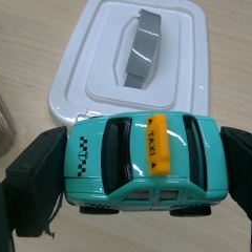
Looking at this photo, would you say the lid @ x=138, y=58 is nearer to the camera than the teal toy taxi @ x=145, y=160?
No
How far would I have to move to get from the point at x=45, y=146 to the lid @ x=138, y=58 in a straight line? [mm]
184
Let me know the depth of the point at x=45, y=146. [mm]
77
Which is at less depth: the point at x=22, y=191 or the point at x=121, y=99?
point at x=22, y=191
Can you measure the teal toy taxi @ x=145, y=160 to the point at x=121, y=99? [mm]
168
